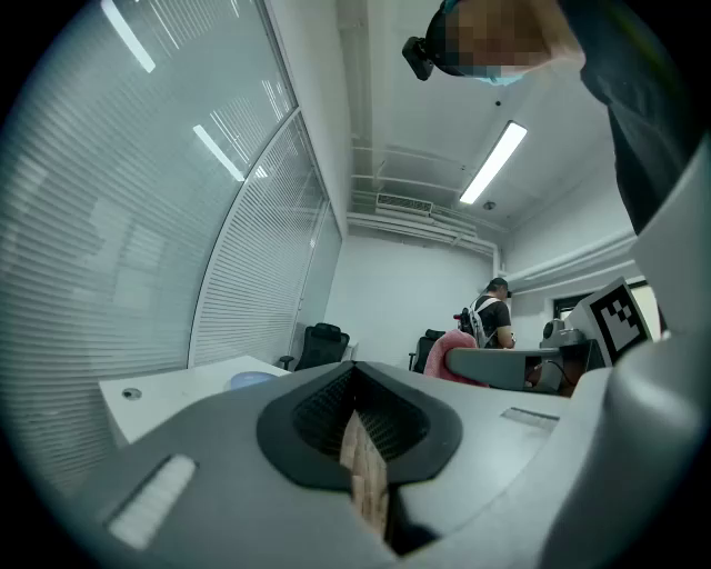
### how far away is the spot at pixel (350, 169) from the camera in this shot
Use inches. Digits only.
93.7

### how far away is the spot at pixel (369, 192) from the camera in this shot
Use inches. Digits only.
111.2

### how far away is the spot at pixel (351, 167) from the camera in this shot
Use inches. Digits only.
93.9

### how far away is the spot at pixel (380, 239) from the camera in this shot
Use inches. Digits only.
121.6

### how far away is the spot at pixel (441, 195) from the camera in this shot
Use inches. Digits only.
101.1

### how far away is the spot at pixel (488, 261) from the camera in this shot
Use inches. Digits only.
120.0

